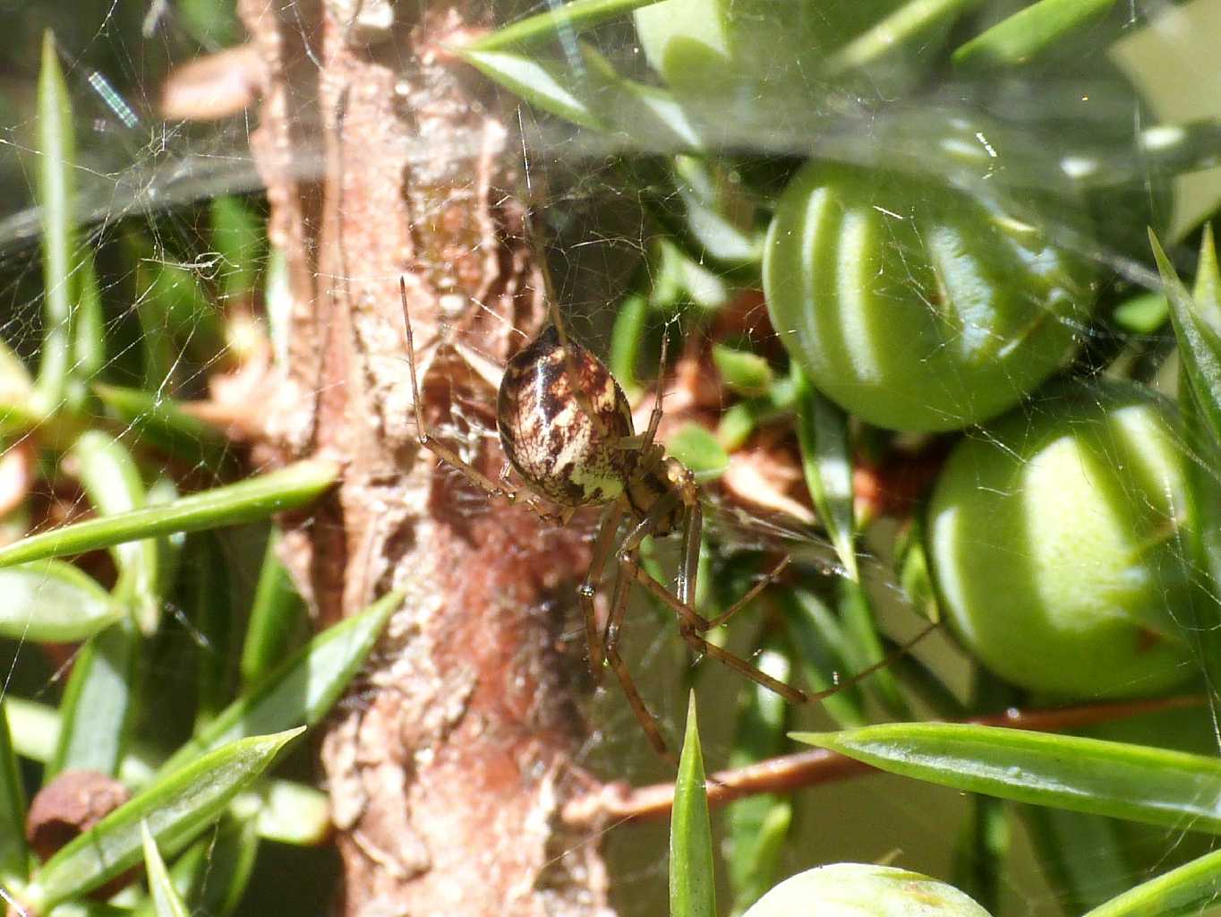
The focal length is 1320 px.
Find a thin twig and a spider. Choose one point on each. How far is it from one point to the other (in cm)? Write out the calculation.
Thin twig: at (832, 763), depth ~ 2.8 cm
Spider: at (612, 476), depth ~ 3.5 cm
Gap across the image ~ 0.8 cm
Depth gap = 3.5 - 2.8 = 0.7 cm
Distance = sqrt(gap across the image**2 + depth gap**2) = sqrt(0.8**2 + 0.7**2) = 1.1 cm
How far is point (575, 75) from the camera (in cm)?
2.7
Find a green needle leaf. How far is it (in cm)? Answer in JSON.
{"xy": [54, 225], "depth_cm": 3.0}
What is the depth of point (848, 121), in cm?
2.7
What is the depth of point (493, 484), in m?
0.033
